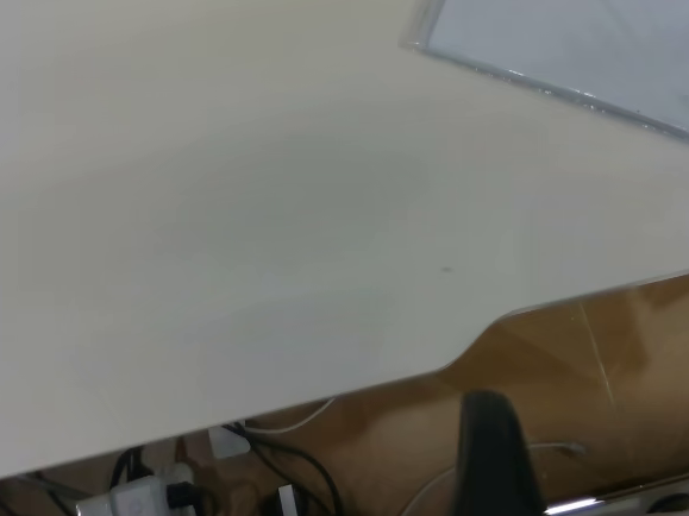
<question>What's nearer the camera in this picture, point (236, 55) or point (174, 491)? Answer in a sentence.</question>
<answer>Point (236, 55) is the nearer one.</answer>
<question>Is the plug at pixel (135, 504) or is point (189, 187) the farther one from the camera? Tell me briefly.</question>
<answer>the plug at pixel (135, 504)</answer>
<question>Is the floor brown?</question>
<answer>Yes, the floor is brown.</answer>
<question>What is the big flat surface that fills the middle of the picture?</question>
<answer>A pale tabletop</answer>
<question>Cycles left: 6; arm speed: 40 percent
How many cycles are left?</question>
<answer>There are 6 cycles left.</answer>
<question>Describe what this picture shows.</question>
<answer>A pale tabletop fills most of the view, with a clear-edged flat item at one corner and a shiny brown floor with cables beyond the table's edge.</answer>
